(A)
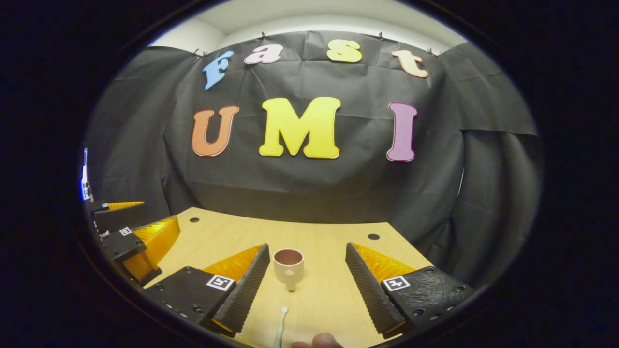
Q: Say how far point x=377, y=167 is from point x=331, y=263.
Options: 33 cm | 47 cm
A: 47 cm
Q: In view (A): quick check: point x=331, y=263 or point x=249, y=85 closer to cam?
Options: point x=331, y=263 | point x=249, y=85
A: point x=331, y=263
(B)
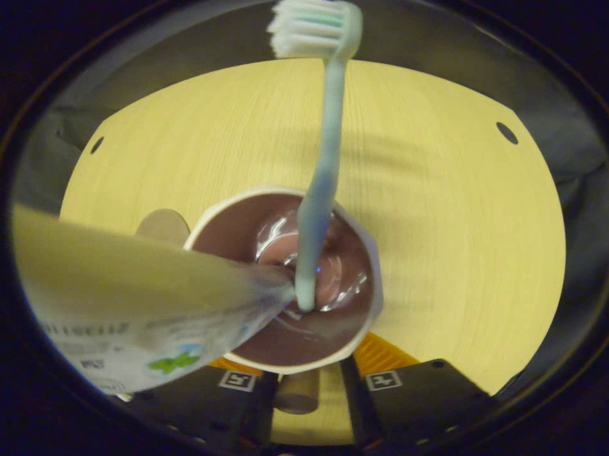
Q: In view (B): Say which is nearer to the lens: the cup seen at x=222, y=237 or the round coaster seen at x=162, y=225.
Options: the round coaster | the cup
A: the cup
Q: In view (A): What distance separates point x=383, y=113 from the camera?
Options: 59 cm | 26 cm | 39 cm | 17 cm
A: 59 cm
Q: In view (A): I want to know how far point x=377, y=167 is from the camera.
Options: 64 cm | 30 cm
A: 64 cm
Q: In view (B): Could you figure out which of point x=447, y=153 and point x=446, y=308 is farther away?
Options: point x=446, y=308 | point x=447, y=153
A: point x=447, y=153
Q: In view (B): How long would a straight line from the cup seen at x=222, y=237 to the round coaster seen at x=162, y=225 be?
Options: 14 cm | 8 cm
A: 14 cm
